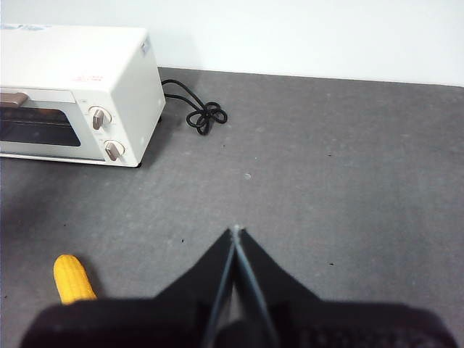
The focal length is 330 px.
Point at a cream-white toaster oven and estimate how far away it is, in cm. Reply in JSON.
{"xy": [79, 94], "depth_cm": 50.9}
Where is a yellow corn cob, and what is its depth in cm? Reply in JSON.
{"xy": [73, 278], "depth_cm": 47.8}
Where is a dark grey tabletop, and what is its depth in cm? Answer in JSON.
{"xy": [325, 188], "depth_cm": 62.5}
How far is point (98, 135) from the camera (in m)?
0.57
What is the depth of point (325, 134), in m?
0.72
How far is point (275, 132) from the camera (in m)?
0.73
